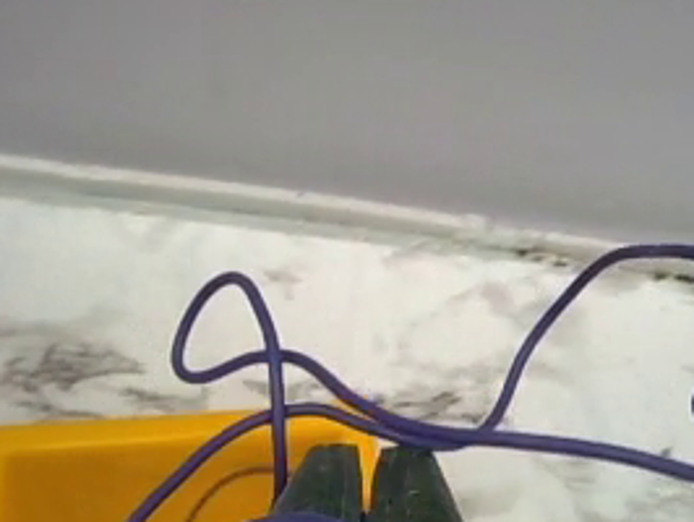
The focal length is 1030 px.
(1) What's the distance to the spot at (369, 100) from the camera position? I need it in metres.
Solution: 0.402 metres
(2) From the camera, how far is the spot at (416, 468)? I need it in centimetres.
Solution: 12.9 centimetres
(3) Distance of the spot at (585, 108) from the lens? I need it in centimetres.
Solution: 38.5 centimetres
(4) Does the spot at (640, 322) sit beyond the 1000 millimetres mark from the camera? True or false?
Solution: false
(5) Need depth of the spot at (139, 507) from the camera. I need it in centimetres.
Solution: 32.2 centimetres
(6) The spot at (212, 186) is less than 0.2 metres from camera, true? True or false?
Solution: false
